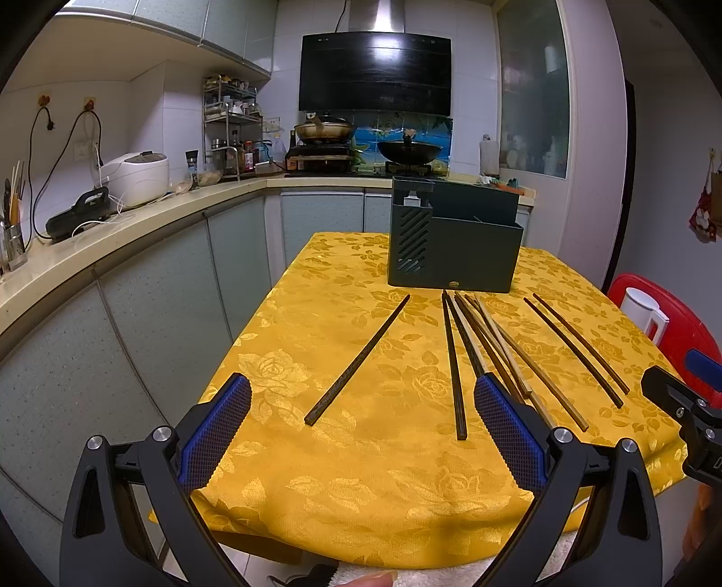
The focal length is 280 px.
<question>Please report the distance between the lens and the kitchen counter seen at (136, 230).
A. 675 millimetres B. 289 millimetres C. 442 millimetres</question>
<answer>C. 442 millimetres</answer>
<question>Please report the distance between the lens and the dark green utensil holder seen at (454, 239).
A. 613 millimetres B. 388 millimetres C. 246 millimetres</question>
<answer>B. 388 millimetres</answer>
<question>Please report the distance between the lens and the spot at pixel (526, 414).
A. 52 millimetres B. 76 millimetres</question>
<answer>B. 76 millimetres</answer>
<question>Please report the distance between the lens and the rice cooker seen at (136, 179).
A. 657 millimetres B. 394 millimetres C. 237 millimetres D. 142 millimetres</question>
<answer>A. 657 millimetres</answer>
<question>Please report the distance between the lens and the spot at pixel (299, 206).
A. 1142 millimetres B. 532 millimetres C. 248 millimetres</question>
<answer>A. 1142 millimetres</answer>
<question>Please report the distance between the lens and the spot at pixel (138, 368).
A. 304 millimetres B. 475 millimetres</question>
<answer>B. 475 millimetres</answer>
